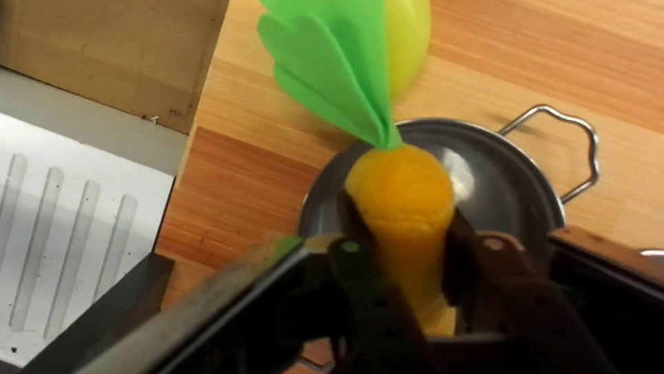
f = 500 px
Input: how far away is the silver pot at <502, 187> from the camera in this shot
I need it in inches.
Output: 7.8
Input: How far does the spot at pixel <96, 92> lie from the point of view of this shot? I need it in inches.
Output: 12.8
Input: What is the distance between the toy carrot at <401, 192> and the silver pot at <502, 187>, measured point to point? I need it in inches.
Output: 2.6
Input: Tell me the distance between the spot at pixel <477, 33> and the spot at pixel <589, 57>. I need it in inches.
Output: 1.8
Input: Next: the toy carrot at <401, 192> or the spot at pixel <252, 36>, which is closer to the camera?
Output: toy carrot at <401, 192>
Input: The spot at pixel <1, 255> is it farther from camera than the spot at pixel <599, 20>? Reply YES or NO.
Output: YES
